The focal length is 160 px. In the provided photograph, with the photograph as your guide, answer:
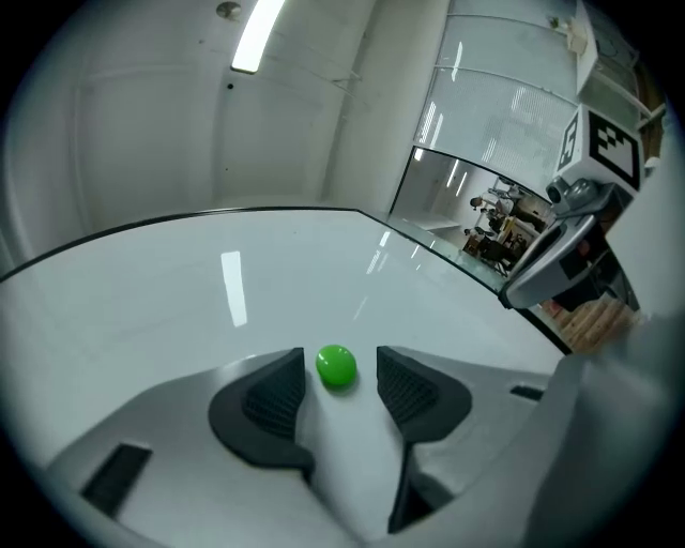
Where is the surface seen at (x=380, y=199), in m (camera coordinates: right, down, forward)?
(0.537, -0.983, 2.093)

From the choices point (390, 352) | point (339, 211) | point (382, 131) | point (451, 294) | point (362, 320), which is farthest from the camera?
point (382, 131)

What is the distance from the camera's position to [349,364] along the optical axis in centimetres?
10.2

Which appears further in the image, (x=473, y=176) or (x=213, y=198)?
(x=473, y=176)

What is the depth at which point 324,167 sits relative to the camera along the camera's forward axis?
226.3cm

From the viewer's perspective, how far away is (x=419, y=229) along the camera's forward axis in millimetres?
1706

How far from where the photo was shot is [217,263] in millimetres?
165

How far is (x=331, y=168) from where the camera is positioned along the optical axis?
245.6 cm

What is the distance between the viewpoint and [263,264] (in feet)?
0.617

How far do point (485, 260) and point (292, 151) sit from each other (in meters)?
3.662

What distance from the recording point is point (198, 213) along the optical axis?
254mm

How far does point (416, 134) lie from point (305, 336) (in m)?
2.347

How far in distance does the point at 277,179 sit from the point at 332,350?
239.7cm

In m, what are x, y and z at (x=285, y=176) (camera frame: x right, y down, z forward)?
(-0.775, -1.312, 1.987)

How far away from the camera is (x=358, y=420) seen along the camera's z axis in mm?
84

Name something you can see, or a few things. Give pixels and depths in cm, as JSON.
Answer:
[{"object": "small round green magnet", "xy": [336, 366], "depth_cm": 9.9}]

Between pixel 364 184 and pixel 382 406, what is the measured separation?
2522 mm

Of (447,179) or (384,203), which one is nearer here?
(384,203)
